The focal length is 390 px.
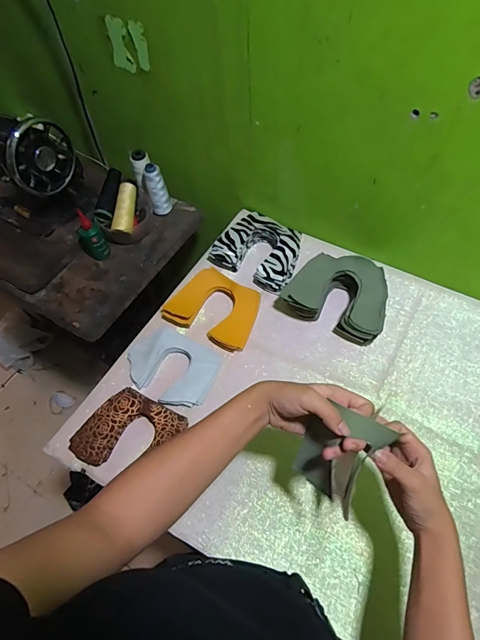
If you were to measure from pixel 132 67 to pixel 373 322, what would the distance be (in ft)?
2.180

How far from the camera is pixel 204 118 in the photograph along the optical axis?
785 mm

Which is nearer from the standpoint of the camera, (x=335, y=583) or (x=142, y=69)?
(x=335, y=583)

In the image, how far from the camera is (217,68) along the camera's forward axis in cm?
68.5

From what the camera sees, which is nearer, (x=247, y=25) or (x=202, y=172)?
(x=247, y=25)

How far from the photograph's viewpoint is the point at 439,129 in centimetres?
53.7

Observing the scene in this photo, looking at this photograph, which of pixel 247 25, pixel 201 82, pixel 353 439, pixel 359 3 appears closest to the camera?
pixel 353 439

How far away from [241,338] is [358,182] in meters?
0.337

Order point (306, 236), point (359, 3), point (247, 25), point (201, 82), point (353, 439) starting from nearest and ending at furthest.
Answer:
point (353, 439), point (359, 3), point (247, 25), point (201, 82), point (306, 236)

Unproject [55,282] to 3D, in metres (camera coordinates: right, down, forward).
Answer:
(-0.383, -0.075, 0.812)

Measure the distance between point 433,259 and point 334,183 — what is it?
232mm

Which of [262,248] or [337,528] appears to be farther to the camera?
[262,248]

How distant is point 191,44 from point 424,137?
1.386ft

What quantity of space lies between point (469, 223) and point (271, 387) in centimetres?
44.7

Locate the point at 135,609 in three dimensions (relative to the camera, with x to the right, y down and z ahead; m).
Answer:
(-0.080, 0.223, 0.288)

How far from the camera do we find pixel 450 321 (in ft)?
2.292

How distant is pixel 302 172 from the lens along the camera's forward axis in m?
0.718

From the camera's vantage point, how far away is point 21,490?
4.401 ft

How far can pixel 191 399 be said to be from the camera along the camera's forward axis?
644 millimetres

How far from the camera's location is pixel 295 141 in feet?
2.213

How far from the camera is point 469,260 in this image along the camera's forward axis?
67.3 cm

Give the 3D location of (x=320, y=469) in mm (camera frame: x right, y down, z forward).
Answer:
(92, 171, 432)

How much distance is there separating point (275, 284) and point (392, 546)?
456 millimetres
